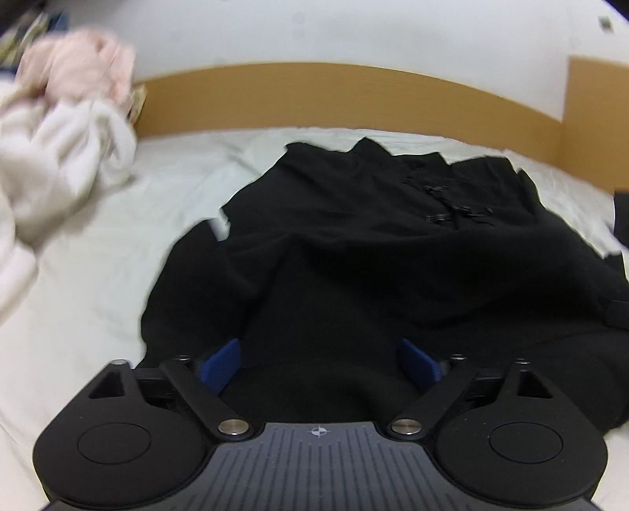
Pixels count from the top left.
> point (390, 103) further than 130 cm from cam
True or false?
False
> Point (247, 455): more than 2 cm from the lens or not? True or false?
True
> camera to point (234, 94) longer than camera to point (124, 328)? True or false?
True
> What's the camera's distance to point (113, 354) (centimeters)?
16.3 cm
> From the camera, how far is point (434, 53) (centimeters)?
75.1 cm
